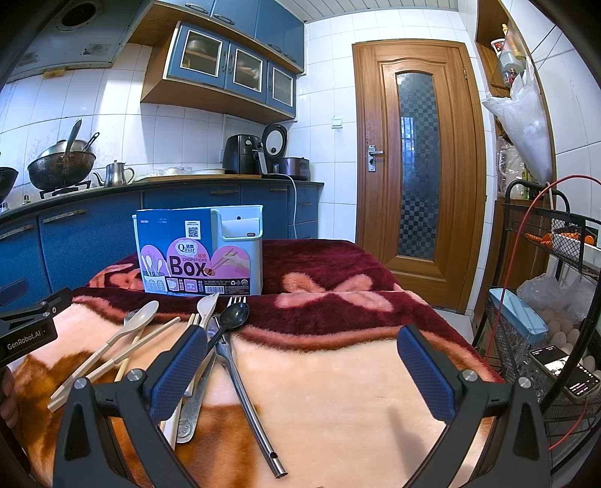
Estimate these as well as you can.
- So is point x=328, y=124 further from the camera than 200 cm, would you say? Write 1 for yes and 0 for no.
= 0
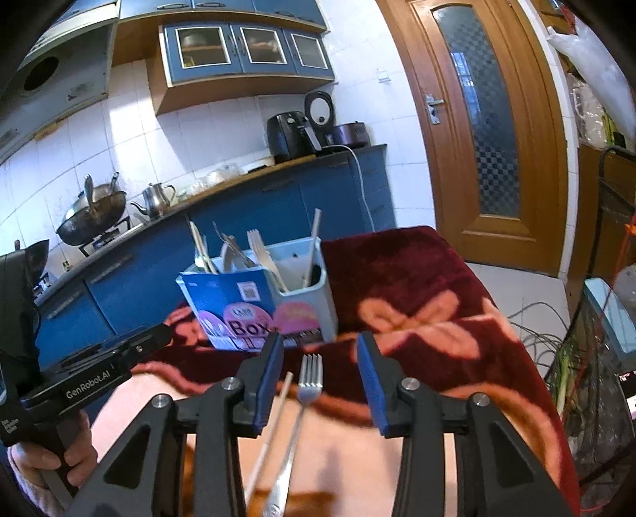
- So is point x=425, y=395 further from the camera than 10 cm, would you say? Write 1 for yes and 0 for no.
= 0
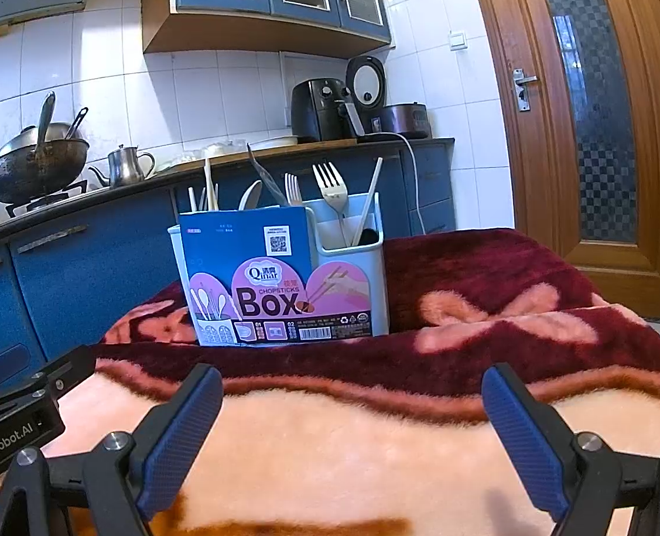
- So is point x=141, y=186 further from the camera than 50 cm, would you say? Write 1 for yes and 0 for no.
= 1
